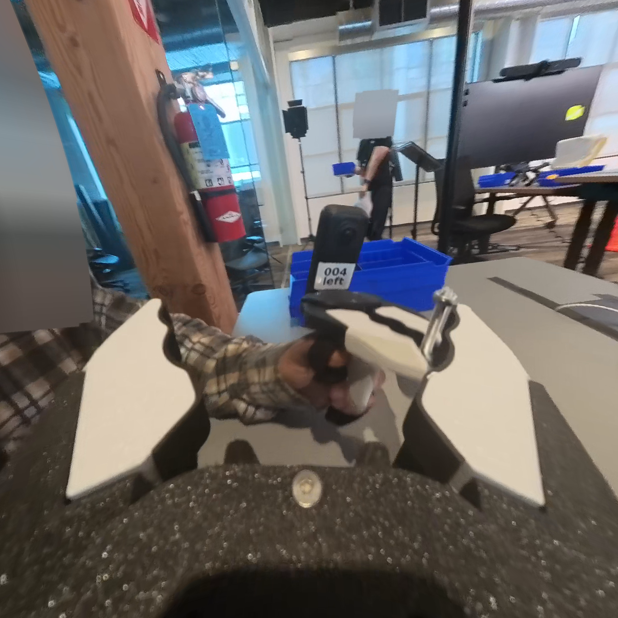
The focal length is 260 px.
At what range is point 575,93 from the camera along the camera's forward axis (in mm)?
3275

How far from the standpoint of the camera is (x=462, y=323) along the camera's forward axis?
10.1 cm

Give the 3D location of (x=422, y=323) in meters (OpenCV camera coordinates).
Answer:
(0.080, 0.010, 0.184)

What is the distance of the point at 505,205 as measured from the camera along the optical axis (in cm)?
468.7

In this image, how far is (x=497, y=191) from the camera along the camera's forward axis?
7.424 feet

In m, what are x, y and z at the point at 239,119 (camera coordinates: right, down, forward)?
(-1.053, -2.856, 3.916)

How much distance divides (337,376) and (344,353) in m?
0.024

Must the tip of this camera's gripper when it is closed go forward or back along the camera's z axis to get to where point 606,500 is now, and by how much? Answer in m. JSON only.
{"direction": "back", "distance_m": 0.092}

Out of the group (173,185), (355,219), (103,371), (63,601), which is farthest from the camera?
(173,185)

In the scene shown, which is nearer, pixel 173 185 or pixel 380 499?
pixel 380 499

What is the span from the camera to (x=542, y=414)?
68mm

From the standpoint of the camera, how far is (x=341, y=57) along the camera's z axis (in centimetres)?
405.5

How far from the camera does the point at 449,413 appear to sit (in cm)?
6.8

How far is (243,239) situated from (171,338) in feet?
9.628

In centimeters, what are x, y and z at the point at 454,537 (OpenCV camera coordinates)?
(2.4, 3.8, 4.3)

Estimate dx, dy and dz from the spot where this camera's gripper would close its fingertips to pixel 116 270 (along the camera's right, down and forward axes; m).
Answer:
(-2.731, -0.541, 3.539)

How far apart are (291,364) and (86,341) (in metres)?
0.258

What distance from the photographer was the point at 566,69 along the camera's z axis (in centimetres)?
312.1

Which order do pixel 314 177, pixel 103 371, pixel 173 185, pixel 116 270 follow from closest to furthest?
pixel 103 371 → pixel 173 185 → pixel 116 270 → pixel 314 177

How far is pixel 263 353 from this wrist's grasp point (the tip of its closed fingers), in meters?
0.162

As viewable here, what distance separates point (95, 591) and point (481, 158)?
15.345ft

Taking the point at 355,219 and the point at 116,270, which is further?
the point at 116,270

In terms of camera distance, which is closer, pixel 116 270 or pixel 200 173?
pixel 200 173

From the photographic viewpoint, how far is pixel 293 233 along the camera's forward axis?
182.36 inches

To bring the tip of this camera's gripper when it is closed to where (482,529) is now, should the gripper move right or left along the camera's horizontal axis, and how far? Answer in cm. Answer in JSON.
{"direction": "right", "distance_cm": 3.0}

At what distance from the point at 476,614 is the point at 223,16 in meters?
4.398

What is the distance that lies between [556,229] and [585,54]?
306.2 cm
